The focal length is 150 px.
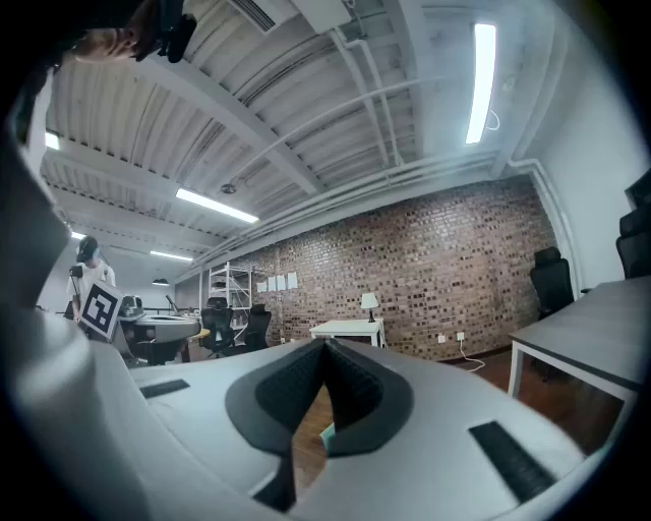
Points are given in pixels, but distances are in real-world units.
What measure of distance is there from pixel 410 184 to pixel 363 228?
3.219 ft

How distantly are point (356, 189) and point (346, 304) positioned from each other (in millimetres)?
1655

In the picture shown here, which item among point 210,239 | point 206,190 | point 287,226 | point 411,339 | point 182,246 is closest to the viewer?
point 411,339

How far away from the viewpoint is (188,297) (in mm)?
5042

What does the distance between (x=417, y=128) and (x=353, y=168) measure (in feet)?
3.35

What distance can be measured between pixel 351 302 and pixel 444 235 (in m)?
1.56

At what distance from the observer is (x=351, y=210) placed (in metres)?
2.36

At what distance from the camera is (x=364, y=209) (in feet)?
7.43

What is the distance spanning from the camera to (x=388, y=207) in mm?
2111

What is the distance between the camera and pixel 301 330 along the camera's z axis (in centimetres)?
241.8

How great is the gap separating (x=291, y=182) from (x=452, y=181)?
7.874 ft

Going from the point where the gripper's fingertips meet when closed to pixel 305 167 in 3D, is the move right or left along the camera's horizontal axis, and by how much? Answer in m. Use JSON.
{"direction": "left", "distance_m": 0.252}

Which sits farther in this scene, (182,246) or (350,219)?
(182,246)

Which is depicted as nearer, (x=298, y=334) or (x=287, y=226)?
(x=298, y=334)

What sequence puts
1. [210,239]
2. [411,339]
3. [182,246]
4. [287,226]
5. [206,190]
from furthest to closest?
1. [182,246]
2. [210,239]
3. [287,226]
4. [206,190]
5. [411,339]

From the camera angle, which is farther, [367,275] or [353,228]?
[353,228]

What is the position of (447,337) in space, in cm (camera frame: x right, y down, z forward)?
(150.0, 97.1, 146.5)

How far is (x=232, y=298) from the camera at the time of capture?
3150 mm

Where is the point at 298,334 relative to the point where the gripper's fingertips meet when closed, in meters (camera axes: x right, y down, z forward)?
(-0.441, 1.237, 2.324)

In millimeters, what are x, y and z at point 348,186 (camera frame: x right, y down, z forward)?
(311, -951, 1911)

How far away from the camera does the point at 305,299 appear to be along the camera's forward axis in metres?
2.48

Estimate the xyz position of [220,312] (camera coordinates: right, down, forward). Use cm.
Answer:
(-159.2, 83.0, 199.7)

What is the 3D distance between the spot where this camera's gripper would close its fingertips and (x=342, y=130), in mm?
2046

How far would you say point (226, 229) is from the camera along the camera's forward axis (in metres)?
3.28

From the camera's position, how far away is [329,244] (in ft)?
8.07

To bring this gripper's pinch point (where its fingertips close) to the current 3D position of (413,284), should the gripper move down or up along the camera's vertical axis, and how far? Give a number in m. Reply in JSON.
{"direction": "down", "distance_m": 0.281}

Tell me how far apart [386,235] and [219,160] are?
247.0 centimetres
